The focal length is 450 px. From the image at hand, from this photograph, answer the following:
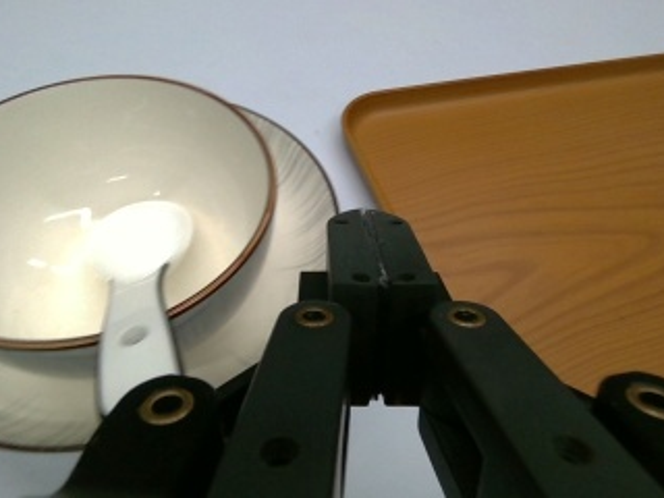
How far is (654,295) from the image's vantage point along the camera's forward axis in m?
0.213

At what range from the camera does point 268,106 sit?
292mm

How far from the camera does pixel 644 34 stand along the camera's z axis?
390mm

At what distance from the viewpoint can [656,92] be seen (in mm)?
327

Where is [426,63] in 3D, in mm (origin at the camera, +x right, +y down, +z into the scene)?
(71, -140, 338)

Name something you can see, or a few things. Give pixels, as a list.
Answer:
- white spoon [137,291]

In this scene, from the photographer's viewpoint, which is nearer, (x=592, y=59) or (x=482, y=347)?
(x=482, y=347)

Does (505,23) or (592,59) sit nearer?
(592,59)

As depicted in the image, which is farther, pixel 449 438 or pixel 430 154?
pixel 430 154

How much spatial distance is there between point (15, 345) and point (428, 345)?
10.1 centimetres

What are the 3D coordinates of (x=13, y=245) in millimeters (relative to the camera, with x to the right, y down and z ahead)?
(-110, -1, 155)

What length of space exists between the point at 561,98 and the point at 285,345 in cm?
32.1

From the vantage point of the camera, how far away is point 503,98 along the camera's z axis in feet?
1.013

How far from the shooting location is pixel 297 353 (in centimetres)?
6.6

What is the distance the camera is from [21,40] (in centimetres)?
32.2

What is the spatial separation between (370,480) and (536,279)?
122mm

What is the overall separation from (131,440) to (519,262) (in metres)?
0.205

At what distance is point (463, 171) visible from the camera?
0.260 metres
